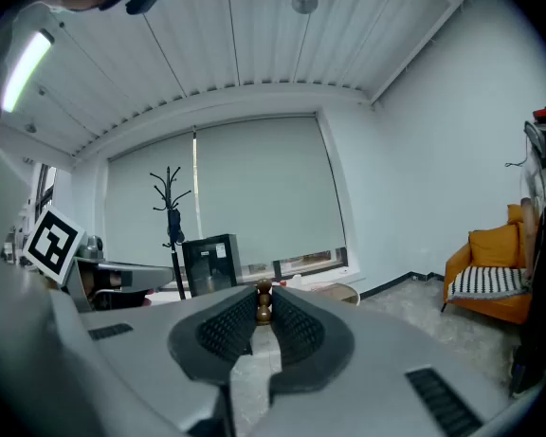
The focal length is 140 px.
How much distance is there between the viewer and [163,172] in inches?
61.39

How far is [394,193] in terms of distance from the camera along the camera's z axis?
1549 millimetres

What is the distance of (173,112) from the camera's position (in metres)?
1.350

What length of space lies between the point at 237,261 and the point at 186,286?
0.995 metres

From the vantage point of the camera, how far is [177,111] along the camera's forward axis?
135.5 centimetres

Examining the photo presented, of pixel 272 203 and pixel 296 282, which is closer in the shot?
pixel 296 282

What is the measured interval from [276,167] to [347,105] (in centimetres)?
144.0

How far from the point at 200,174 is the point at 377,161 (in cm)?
225.8

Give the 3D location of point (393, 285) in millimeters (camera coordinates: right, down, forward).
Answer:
(1609, 892, 1484)

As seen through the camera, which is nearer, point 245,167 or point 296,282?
point 296,282

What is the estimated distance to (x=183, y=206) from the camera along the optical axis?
1558 mm

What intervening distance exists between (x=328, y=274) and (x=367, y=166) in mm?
1408

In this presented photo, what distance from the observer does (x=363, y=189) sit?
1519 mm

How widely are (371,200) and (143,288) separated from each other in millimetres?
1938

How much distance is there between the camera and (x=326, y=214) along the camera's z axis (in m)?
1.665

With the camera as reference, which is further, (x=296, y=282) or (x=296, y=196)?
(x=296, y=196)

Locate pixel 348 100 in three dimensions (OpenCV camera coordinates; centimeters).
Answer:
(109.7, -170.6, 158.7)

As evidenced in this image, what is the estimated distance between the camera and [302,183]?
65.70 inches

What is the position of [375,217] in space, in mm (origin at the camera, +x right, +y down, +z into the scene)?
(1221, -10, 1503)

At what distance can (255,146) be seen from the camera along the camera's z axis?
1.660 meters

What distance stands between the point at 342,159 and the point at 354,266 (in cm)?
128.1
